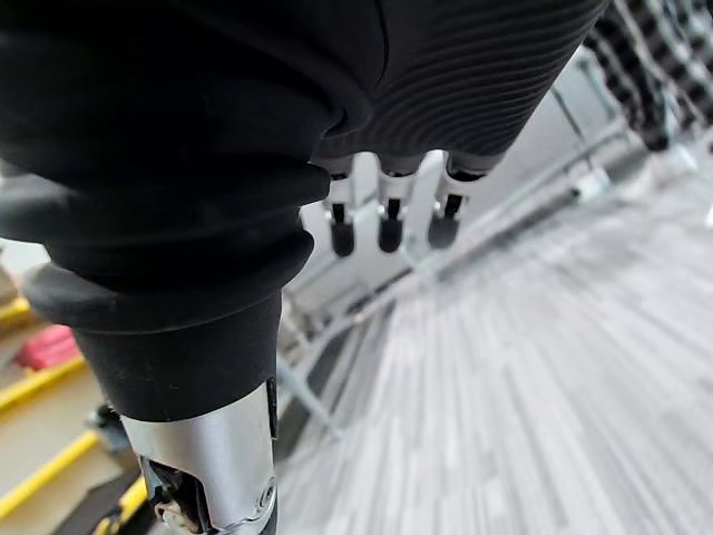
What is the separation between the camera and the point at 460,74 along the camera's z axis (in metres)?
0.063

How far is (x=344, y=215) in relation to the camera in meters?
0.153

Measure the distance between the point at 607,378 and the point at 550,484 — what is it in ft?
0.903

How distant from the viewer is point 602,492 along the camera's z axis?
54.7 cm

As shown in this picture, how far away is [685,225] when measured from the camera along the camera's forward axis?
0.984 meters

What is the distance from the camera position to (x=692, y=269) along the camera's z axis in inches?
32.55

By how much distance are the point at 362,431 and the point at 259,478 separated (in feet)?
4.094

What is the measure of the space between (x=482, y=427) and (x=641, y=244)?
78.7 cm

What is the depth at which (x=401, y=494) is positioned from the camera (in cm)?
84.3

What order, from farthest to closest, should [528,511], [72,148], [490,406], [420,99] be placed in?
[490,406] → [528,511] → [420,99] → [72,148]

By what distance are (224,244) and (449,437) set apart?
3.235 ft

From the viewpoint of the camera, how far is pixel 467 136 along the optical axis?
0.277ft

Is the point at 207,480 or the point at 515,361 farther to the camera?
the point at 515,361

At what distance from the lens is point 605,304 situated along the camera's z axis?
0.934 m

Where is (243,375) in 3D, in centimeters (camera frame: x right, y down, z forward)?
(-2.3, 2.1, 7.5)

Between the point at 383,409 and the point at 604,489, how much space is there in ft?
2.542

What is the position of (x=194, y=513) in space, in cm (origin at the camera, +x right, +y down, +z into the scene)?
(-3.8, 5.9, 8.5)

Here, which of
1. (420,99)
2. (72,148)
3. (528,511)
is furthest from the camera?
(528,511)

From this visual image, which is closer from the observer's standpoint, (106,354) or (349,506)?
(106,354)

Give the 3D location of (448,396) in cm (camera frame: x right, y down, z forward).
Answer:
(31.8, 36.0, 105.6)

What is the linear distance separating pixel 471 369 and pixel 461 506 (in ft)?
1.527

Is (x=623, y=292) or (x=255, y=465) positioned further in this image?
(x=623, y=292)

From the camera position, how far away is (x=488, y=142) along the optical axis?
0.087 meters
